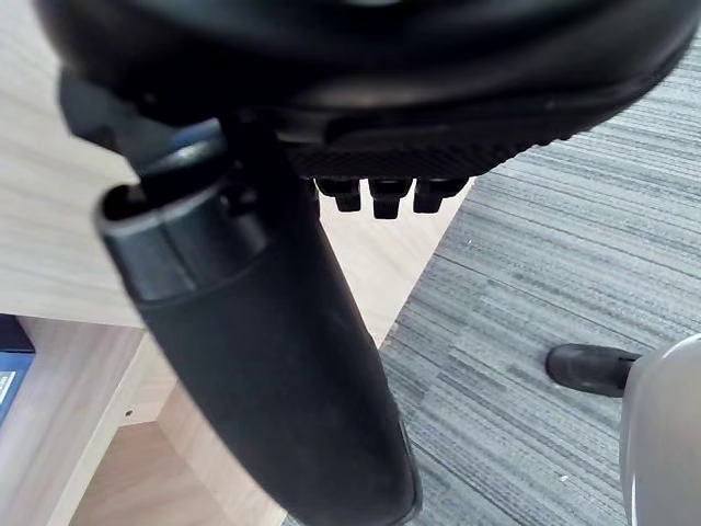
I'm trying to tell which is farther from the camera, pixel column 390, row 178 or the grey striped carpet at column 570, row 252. the grey striped carpet at column 570, row 252
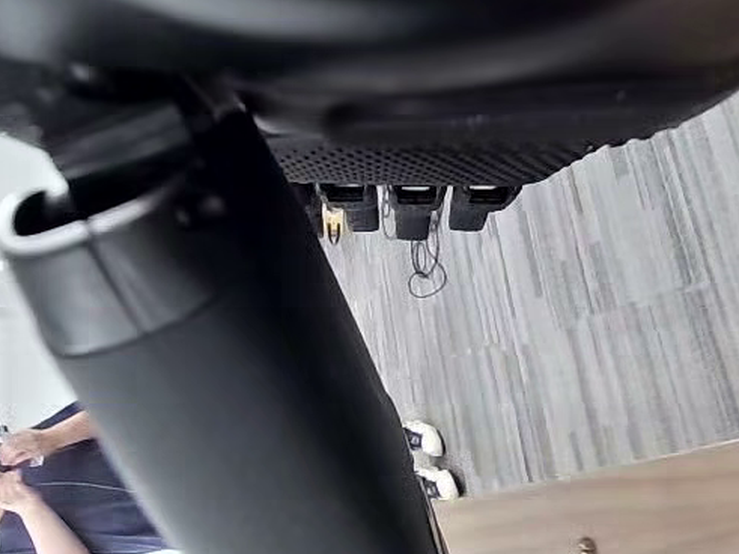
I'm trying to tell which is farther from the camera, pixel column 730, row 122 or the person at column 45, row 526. the person at column 45, row 526
